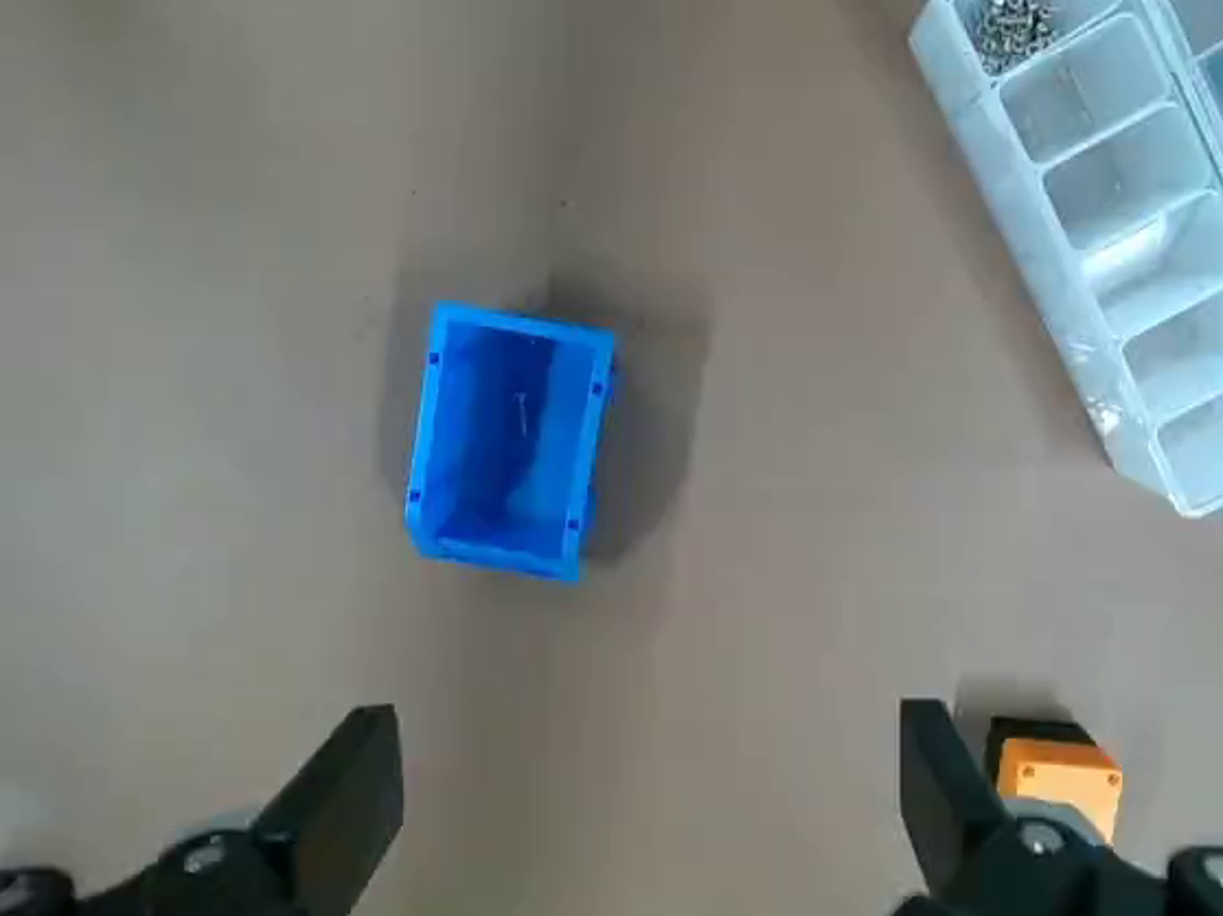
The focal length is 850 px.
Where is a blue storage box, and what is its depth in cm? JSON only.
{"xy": [513, 399], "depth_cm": 60.4}
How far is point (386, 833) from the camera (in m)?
0.132
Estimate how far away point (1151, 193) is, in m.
0.539
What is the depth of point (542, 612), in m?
0.626
